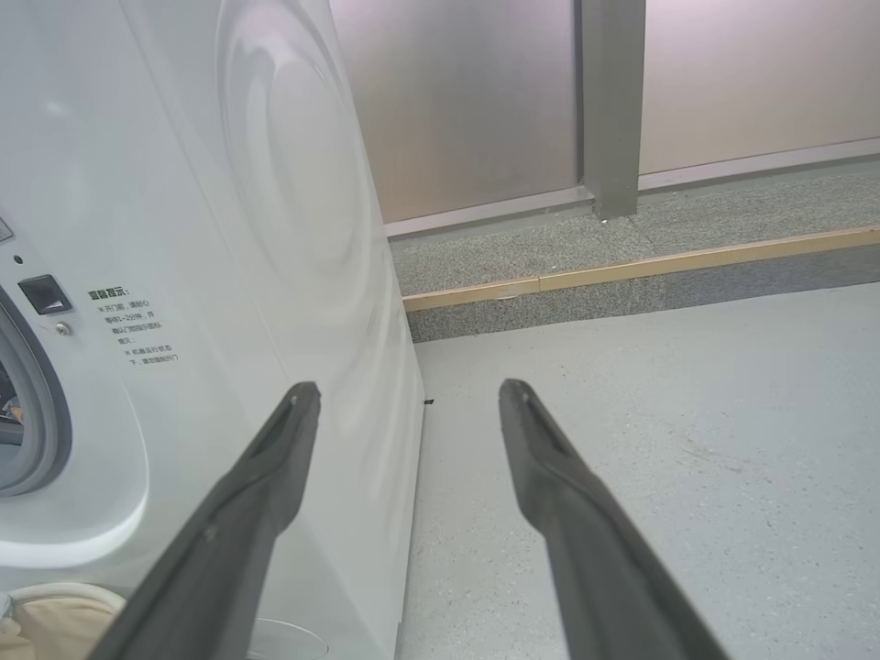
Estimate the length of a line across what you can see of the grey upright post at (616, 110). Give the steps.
True size: about 13.7 cm
Edge pixels: (575, 110), (642, 110)
Size in the image = 642 - 575 = 67 px
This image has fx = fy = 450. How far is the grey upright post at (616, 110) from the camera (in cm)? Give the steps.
Distance = focal length * true size / size in the image = 450 * 13.7 / 67 = 92.0 cm
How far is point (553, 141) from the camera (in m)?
1.030
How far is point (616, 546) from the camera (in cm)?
6.6
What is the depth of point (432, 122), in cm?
101.9
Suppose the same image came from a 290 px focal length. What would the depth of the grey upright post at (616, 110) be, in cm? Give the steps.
Distance = focal length * true size / size in the image = 290 * 13.7 / 67 = 59.3 cm
